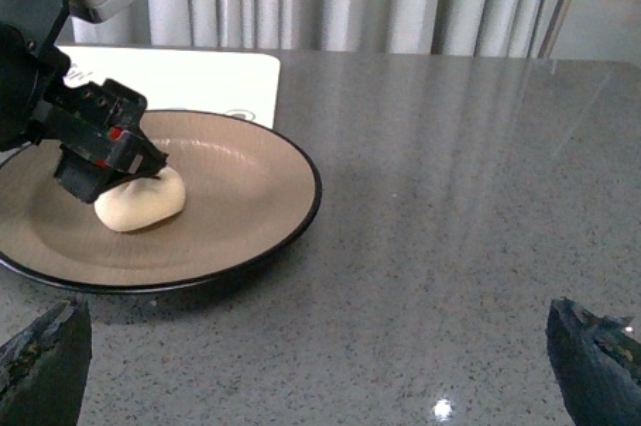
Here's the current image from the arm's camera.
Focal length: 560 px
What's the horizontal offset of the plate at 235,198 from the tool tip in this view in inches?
Estimate: 1.1in to the left.

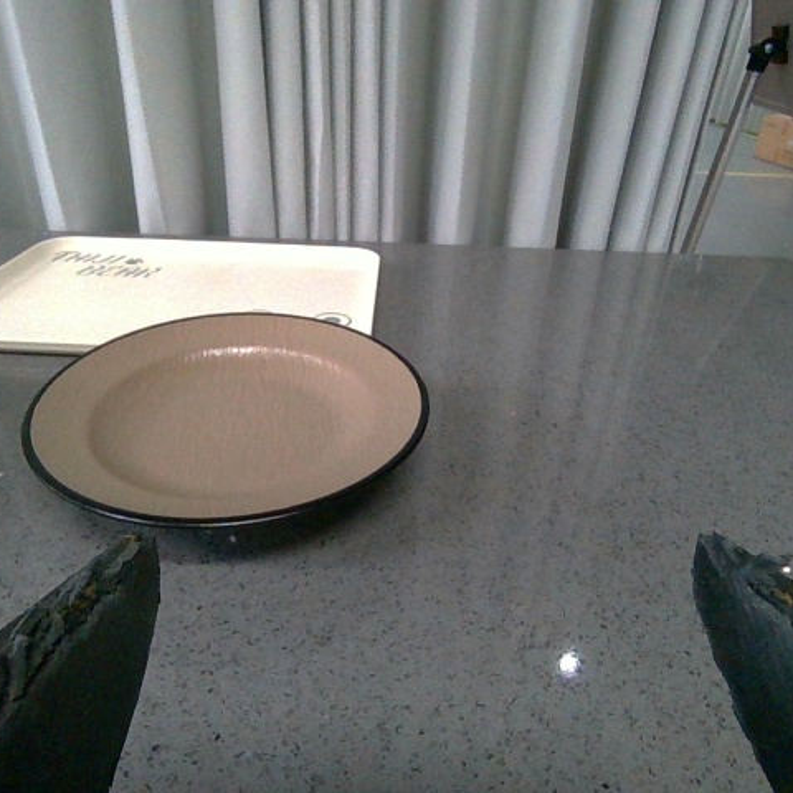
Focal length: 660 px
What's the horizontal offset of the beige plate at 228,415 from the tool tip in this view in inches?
Estimate: 3.5in to the left.

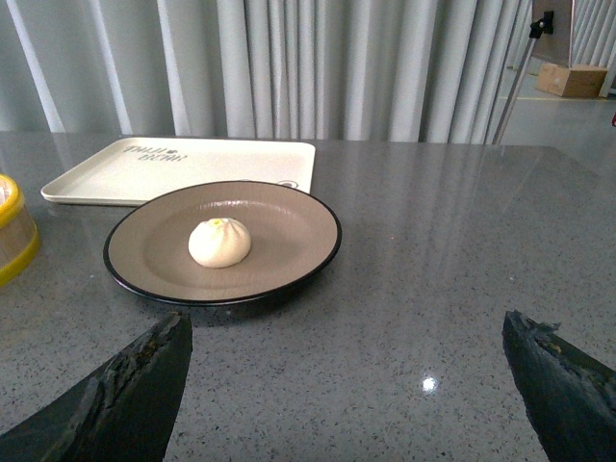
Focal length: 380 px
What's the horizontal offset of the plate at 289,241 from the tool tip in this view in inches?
Estimate: 1.1in to the left.

